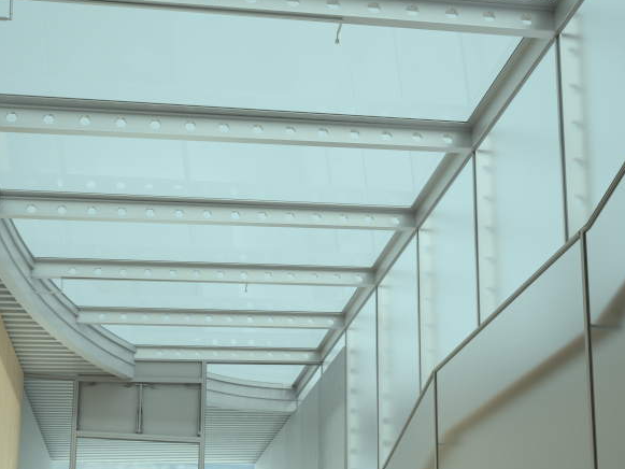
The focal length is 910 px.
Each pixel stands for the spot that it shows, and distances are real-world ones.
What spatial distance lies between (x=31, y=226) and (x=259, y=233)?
2.56 m

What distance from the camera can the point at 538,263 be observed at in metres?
7.37

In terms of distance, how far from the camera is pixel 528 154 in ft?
25.9

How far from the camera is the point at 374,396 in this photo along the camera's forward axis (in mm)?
11705

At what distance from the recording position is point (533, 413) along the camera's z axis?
3.39m

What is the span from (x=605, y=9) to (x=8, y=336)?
339 inches

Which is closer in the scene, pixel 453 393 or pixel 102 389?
pixel 453 393

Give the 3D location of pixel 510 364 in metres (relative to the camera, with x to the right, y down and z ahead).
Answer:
(0.79, 0.50, 3.67)

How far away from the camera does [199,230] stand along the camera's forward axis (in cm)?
1096

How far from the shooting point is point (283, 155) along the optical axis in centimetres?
954

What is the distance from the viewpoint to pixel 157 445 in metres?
14.1

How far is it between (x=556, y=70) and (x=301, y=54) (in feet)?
6.59

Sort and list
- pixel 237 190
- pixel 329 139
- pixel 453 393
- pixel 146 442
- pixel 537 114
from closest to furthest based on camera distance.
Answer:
pixel 453 393
pixel 537 114
pixel 329 139
pixel 237 190
pixel 146 442

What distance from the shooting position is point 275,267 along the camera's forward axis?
1204 centimetres

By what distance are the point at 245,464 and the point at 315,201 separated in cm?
553

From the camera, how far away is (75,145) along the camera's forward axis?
360 inches

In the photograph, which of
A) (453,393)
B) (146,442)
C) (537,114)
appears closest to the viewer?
(453,393)

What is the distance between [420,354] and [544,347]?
6.73m

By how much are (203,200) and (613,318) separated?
7.65 metres

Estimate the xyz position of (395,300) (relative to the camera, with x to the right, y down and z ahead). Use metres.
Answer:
(1.00, 0.79, 11.28)

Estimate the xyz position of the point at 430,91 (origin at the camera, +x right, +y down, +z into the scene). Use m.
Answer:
(1.03, -1.17, 8.70)

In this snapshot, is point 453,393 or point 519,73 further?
point 519,73

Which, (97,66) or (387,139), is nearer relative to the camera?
(97,66)
